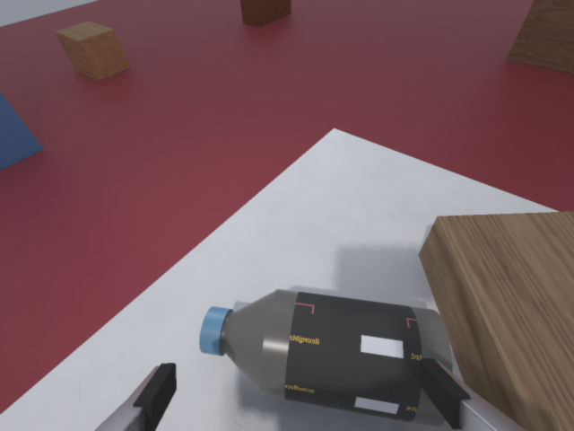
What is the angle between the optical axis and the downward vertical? 42 deg
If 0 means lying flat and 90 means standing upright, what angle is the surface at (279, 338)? 18 deg
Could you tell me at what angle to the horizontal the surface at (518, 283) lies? 0 deg
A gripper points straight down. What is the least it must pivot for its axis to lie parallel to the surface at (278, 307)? 75 deg
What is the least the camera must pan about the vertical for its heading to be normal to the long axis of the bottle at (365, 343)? 10 deg
